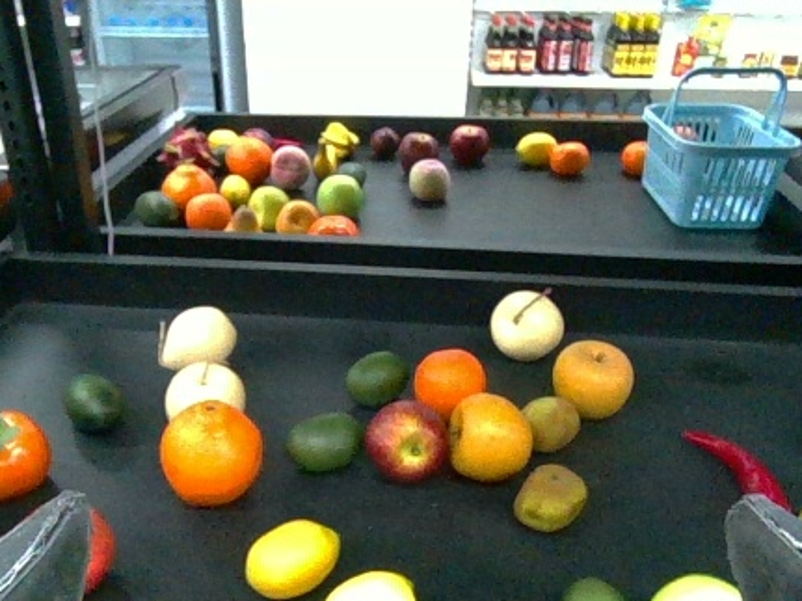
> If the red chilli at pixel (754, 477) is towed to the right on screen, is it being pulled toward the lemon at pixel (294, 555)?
no
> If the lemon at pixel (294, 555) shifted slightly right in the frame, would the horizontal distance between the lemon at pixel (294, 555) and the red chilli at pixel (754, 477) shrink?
yes
